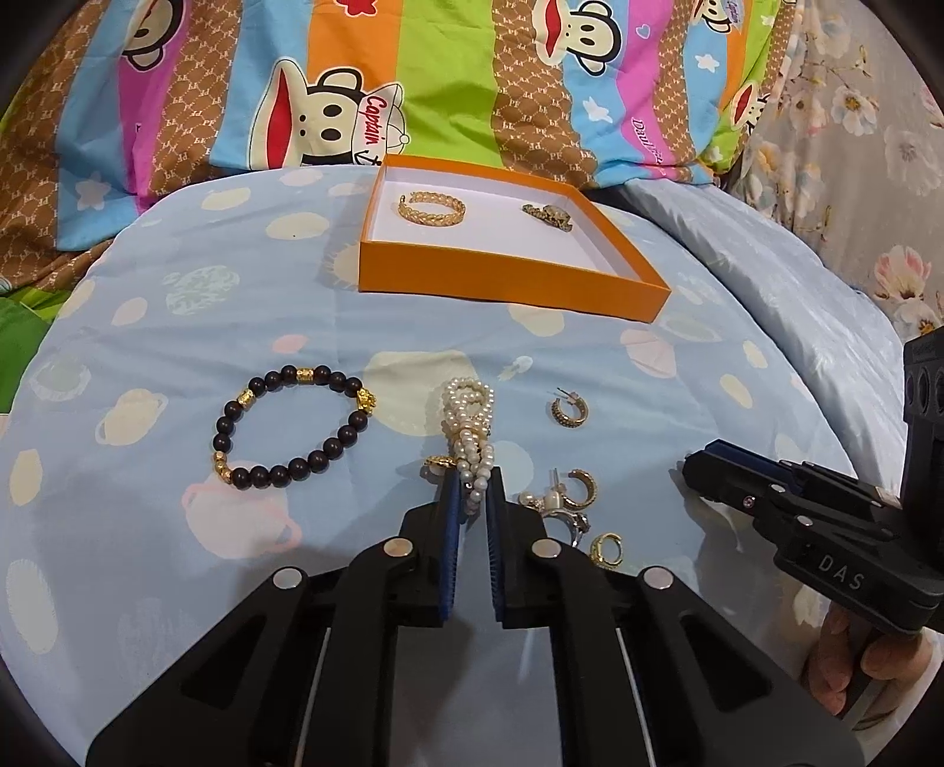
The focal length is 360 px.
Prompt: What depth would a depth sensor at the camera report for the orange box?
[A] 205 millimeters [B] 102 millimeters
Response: [A]

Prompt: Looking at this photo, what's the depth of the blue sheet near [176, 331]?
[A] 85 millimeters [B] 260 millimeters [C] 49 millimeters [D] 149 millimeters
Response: [D]

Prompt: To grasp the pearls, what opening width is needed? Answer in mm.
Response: 17 millimeters

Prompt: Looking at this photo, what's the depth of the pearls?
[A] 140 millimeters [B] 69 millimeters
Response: [A]

